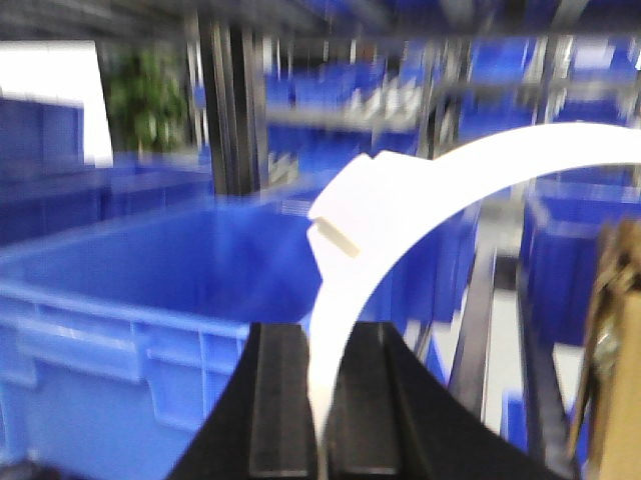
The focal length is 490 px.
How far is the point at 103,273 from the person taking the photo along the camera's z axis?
550 millimetres

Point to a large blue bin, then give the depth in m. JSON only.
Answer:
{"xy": [130, 289], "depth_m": 0.596}

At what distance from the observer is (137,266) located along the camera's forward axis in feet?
1.999

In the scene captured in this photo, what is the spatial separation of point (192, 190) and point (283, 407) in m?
0.979

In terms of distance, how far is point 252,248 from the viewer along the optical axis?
29.75 inches

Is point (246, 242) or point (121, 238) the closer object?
point (121, 238)

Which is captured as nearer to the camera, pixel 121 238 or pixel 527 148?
pixel 527 148

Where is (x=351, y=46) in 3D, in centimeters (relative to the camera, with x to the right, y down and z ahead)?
(6.2, -34.8, 96.8)

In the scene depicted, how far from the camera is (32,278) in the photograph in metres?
0.456

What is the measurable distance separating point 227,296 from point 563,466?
506 millimetres

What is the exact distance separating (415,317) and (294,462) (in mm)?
667

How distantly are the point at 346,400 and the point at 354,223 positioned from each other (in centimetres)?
4.1

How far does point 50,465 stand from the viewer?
1.394ft

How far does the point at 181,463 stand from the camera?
0.236ft

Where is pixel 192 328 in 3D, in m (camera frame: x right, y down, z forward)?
(-0.083, 0.069, 0.327)

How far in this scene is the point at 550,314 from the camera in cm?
66.8

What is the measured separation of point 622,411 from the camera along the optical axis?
336 mm

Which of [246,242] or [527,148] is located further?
[246,242]
